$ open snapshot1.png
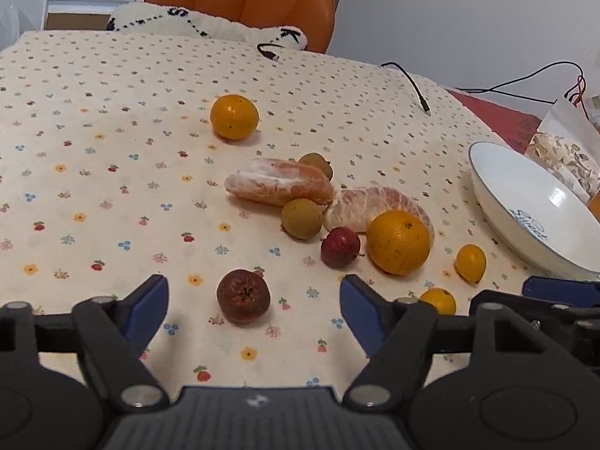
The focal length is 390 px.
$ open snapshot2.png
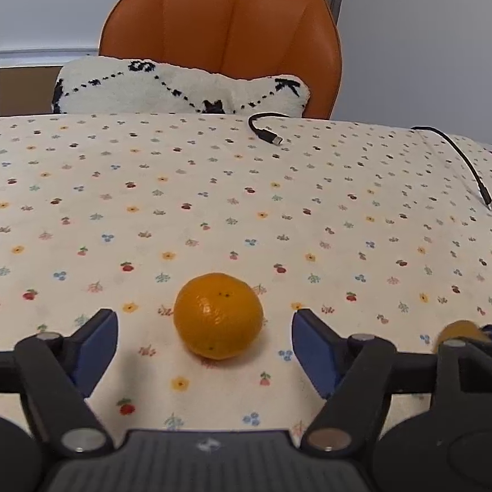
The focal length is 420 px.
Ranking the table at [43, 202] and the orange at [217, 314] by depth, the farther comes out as the table.
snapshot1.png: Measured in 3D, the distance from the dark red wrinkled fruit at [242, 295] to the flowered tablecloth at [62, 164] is 6 in.
